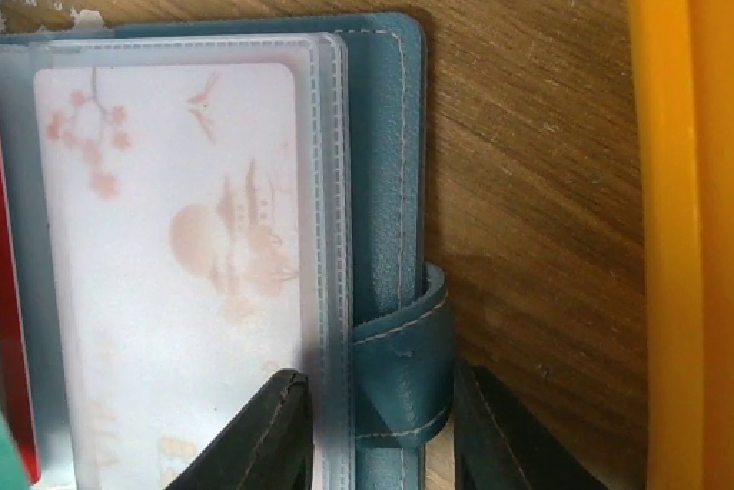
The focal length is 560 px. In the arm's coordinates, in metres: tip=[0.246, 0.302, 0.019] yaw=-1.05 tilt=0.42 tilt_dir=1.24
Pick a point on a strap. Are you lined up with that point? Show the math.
Strap: at (405, 347)
Spot straight below the gripper: (384, 399)
Offset right in the image ~ 0.006 m
Offset up in the image ~ 0.012 m
Image right, in the arm's axes = (cos(yaw), sin(yaw)) = (cos(-1.05), sin(-1.05)) = (0.498, -0.867)
Image up, in the arm's axes = (-sin(yaw), cos(yaw)) = (0.867, 0.498)
Move = offset right * image right + offset up * image up = 0.006 * (0.498, -0.867) + 0.012 * (0.867, 0.498) = (0.013, 0.001) m
New position = tip + move = (0.246, 0.302) + (0.013, 0.001) = (0.259, 0.303) m
Length of the move = sqrt(0.013**2 + 0.001**2) = 0.013 m
Lined up (within 0.02 m)? 0.013 < 0.02, so yes
